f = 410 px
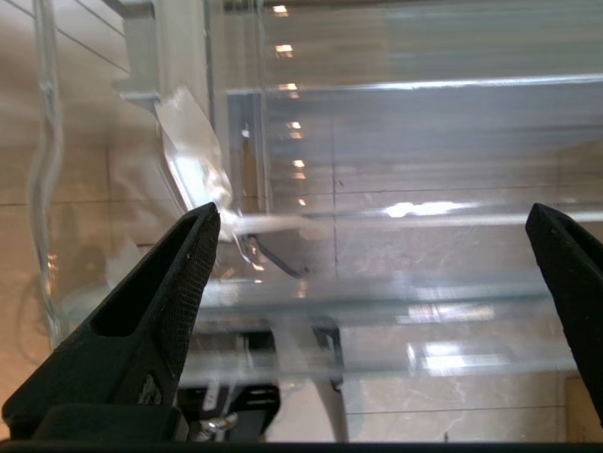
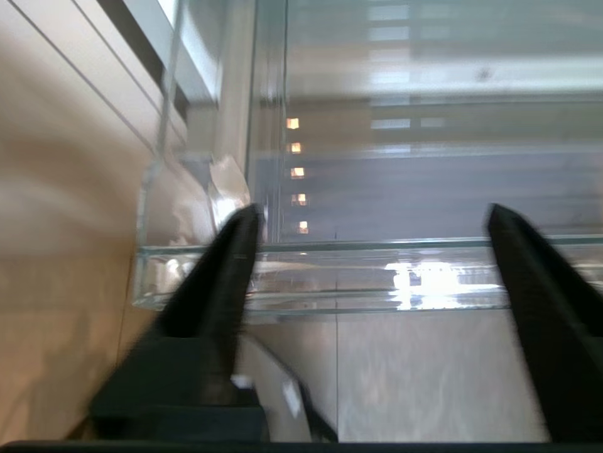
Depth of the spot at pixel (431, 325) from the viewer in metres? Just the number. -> 1.047
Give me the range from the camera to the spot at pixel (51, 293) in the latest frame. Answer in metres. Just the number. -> 1.203
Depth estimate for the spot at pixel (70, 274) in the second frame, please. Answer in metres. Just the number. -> 1.206
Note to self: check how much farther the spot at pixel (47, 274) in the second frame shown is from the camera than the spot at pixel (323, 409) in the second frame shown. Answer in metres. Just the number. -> 0.176
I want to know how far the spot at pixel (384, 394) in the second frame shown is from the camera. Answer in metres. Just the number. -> 1.015
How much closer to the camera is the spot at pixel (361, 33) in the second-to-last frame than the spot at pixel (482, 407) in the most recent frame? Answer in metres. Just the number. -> 0.665
